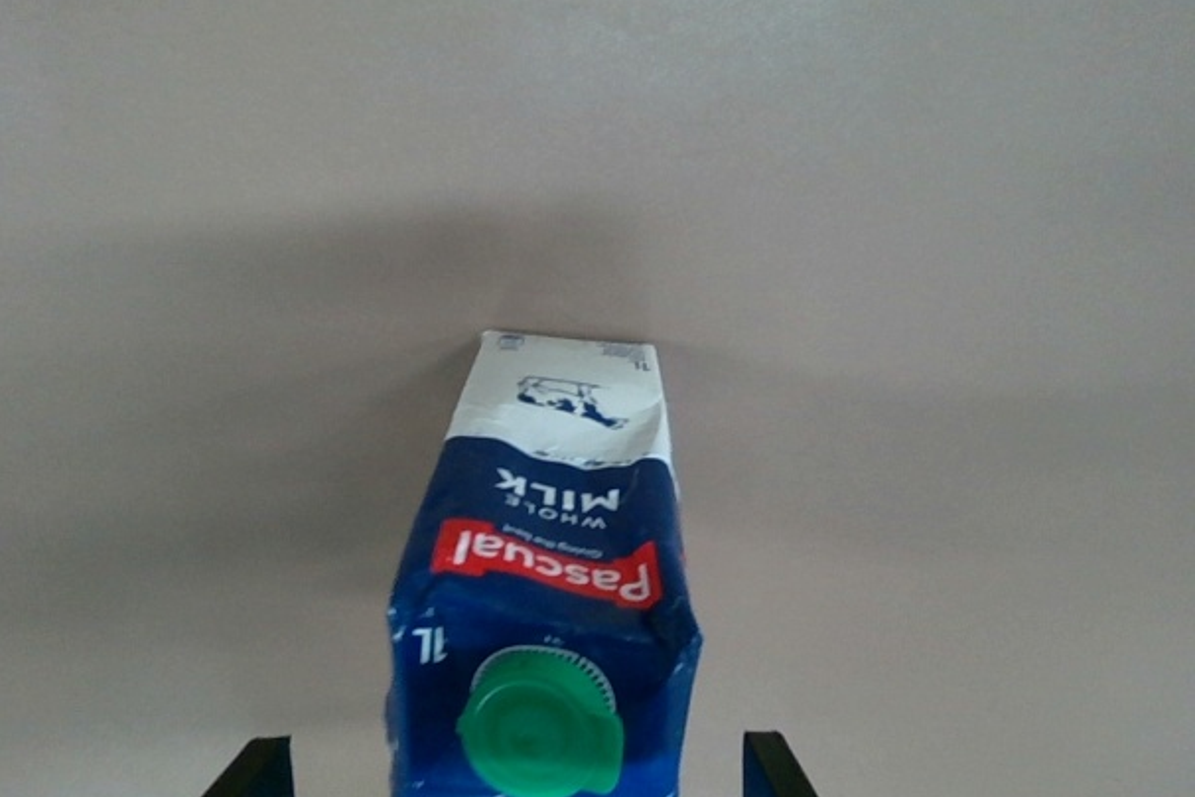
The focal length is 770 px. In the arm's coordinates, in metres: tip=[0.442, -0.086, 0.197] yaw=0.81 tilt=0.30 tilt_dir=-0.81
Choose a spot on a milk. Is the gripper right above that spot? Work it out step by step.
Milk: pixel (547, 582)
Where the gripper would land: (518, 746)
Error right in the image ≈ 0.006 m
Error up in the image ≈ 0.024 m
Image right, in the arm's axes = (cos(yaw), sin(yaw)) = (cos(0.81), sin(0.81)) = (0.689, 0.724)
Image up, in the arm's axes = (-sin(yaw), cos(yaw)) = (-0.724, 0.689)
Move = error right · image right + error up · image up = 0.006 · (0.689, 0.724) + 0.024 · (-0.724, 0.689) = (-0.013, 0.021) m
New position = tip + move = (0.442, -0.086) + (-0.013, 0.021) = (0.429, -0.065) m
Length of the move = √((-0.013)² + 0.021²) = 0.025 m
Lined up (within 0.02 m)? 0.025 ≥ 0.02, so no
